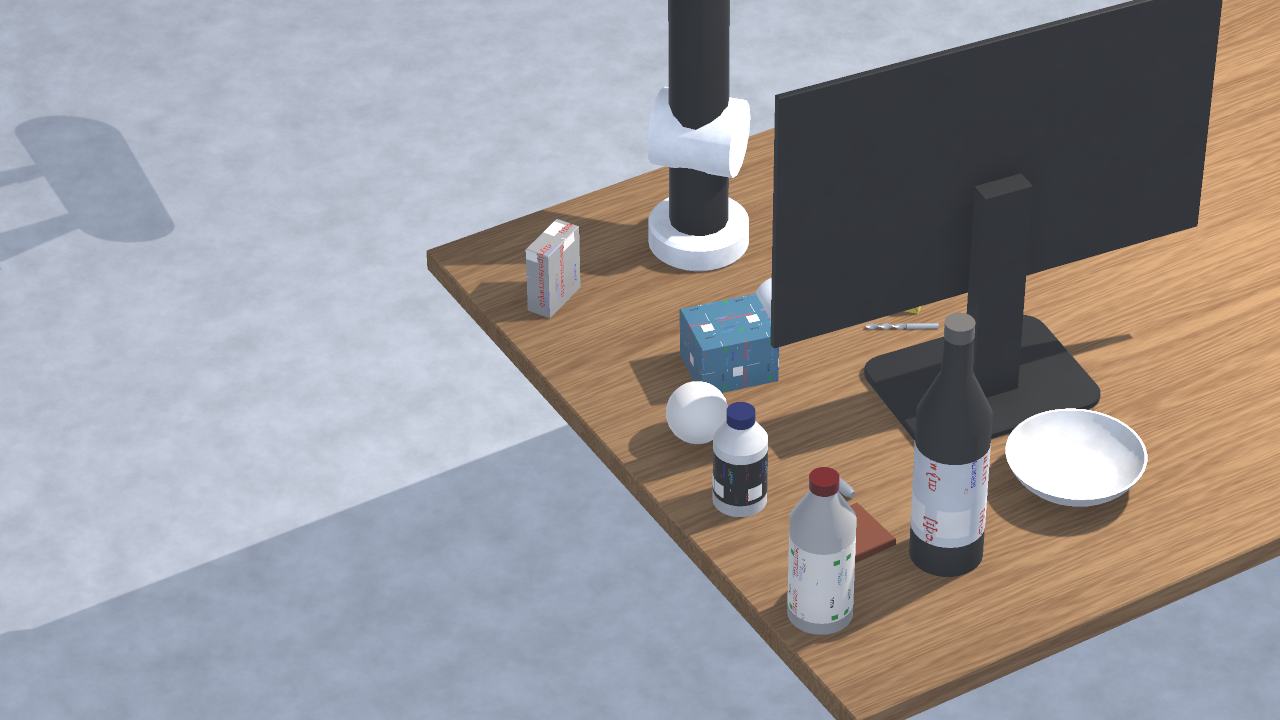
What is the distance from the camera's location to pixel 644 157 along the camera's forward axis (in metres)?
5.440

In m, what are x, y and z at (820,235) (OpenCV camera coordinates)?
(0.184, -0.127, 3.666)

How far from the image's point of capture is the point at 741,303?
3.913 metres

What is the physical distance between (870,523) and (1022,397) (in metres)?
0.266

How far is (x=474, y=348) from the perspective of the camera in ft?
16.670

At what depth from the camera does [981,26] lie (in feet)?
18.739

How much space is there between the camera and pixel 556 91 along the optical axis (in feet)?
18.305

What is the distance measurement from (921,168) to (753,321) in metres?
0.314

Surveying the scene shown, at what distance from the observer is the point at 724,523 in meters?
3.730

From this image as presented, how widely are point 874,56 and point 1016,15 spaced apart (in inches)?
10.20

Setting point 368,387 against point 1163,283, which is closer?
point 1163,283

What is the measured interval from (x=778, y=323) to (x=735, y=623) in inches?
39.12

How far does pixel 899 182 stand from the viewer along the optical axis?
3669 millimetres

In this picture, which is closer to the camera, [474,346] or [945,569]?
[945,569]

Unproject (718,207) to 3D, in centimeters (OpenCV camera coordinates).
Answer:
(8.8, -17.2, 404.5)

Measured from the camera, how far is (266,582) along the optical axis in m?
4.701

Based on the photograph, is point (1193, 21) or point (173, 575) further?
point (173, 575)

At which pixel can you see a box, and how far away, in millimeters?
[729,343], 3859 millimeters

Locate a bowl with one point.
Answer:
(1076, 456)
